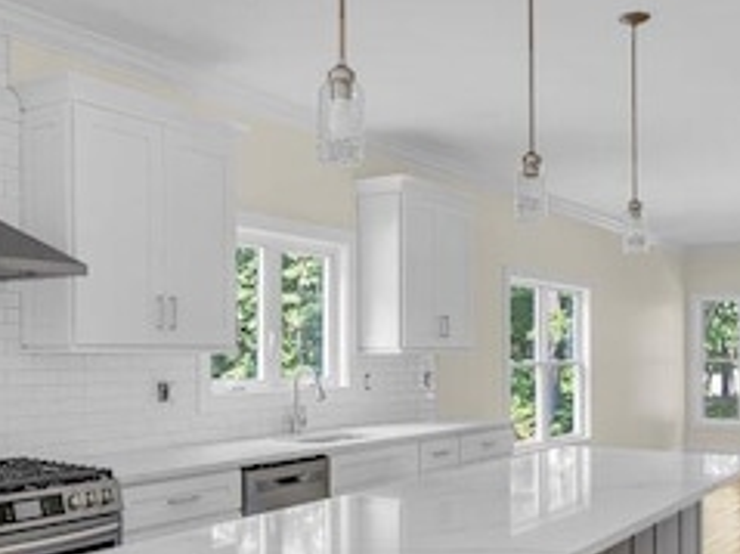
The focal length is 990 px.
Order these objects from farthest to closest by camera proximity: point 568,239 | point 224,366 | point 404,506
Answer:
1. point 568,239
2. point 224,366
3. point 404,506

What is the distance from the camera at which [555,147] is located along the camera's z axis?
628 centimetres

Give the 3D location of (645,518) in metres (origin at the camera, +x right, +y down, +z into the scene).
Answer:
(0.72, 0.63, 2.52)

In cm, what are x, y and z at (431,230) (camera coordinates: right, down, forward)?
(38, -26, 592)

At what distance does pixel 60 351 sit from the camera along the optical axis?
3.79 meters

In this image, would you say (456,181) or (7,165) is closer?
(7,165)

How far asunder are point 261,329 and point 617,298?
5325 mm

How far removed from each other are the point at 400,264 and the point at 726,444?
734 cm

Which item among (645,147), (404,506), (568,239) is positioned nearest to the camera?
(404,506)

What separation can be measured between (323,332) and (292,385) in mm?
471

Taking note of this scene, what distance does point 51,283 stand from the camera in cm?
380

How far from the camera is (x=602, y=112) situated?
17.8ft

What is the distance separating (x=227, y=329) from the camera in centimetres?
437

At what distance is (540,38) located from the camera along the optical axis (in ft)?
13.7

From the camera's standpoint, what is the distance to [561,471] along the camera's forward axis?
3.43 meters

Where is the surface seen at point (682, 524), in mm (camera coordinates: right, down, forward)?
(1240, 984, 3810)

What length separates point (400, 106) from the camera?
17.5 feet

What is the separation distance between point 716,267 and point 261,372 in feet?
26.2

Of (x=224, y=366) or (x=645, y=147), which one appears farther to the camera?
(x=645, y=147)

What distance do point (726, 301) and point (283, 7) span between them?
902 cm

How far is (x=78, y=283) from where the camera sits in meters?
3.76

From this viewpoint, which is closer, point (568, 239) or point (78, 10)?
point (78, 10)

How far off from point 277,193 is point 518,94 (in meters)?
1.34
